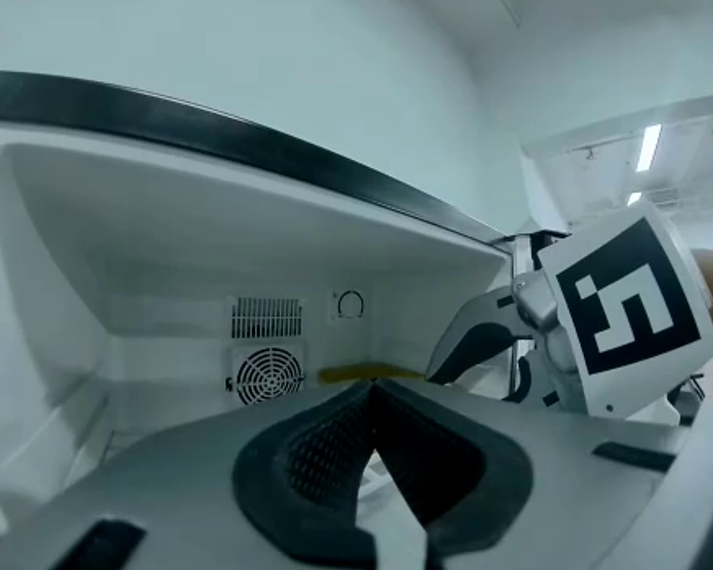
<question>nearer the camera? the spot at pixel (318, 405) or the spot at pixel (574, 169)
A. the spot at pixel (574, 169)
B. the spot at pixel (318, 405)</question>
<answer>B. the spot at pixel (318, 405)</answer>
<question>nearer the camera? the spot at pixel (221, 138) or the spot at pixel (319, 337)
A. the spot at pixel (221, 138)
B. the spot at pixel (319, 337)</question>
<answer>A. the spot at pixel (221, 138)</answer>
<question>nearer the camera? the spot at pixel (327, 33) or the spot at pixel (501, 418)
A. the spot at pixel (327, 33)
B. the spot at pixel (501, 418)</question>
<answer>B. the spot at pixel (501, 418)</answer>
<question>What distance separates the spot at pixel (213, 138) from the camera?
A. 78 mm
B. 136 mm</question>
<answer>A. 78 mm</answer>
